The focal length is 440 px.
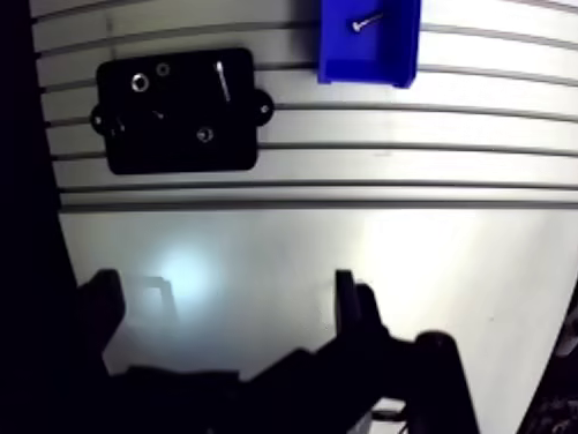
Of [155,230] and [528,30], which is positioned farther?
[155,230]

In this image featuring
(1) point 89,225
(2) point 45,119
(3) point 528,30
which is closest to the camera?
(3) point 528,30

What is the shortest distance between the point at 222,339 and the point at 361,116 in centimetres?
39.8

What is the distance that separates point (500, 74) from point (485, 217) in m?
0.194

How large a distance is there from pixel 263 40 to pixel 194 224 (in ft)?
0.843

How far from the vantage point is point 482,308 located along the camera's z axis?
62.3cm

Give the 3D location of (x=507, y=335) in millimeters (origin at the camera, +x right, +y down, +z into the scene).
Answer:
(356, 193, 643)

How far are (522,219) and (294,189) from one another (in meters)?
0.320

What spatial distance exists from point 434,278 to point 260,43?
39.6 cm

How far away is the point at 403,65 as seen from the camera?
0.459 m

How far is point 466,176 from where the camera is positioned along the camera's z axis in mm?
549

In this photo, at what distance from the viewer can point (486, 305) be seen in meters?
0.620

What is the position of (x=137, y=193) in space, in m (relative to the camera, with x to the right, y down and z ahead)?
(-0.209, -0.033, 0.588)

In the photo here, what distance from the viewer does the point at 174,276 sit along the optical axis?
2.055 feet

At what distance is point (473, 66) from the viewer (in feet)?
1.602

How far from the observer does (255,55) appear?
0.502 metres

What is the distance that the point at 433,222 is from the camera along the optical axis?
569mm

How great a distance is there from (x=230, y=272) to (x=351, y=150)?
0.785 feet

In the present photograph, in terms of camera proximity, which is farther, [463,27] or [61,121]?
[61,121]

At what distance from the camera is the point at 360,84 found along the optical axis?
510 mm

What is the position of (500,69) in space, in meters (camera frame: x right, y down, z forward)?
(0.262, -0.186, 0.487)

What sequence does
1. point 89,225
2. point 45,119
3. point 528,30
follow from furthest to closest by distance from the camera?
point 89,225 → point 45,119 → point 528,30

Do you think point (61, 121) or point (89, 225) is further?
point (89, 225)
